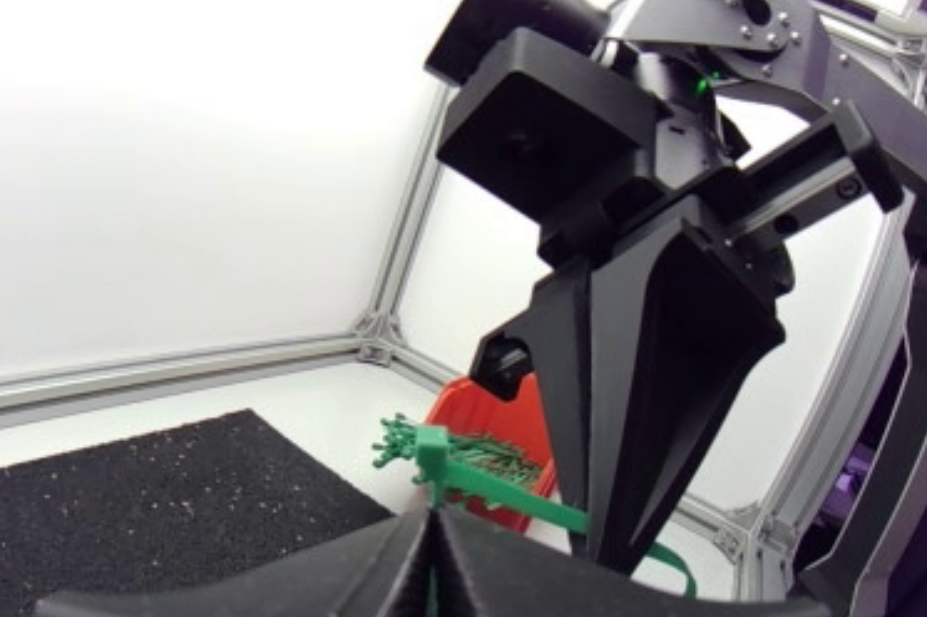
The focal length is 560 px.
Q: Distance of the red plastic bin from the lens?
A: 647mm
